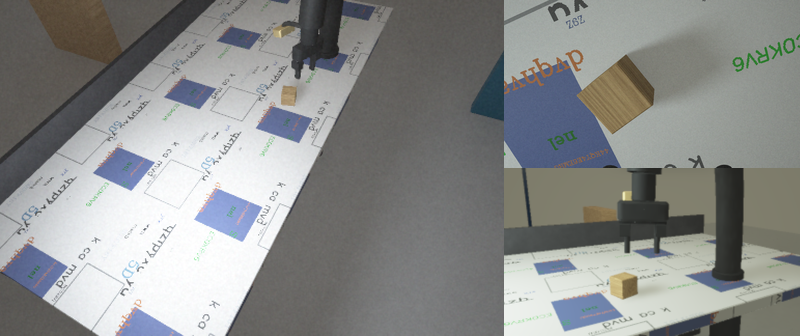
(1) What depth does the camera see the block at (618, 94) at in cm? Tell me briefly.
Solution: In this image, the depth of the block at (618, 94) is roughly 17.5cm.
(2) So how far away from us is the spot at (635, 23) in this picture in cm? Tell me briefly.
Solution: In camera coordinates, the spot at (635, 23) has a depth of 20.3cm.
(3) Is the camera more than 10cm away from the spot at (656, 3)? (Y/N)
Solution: Y
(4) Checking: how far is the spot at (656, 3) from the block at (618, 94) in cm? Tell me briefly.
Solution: The distance separating the spot at (656, 3) and the block at (618, 94) is roughly 9.5cm.
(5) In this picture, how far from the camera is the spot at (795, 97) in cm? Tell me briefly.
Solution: The spot at (795, 97) sits 21.9cm from the camera.
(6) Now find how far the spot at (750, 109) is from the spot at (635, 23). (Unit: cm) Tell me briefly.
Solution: Taking depth into account, the spot at (635, 23) and the spot at (750, 109) are 15.4cm apart.
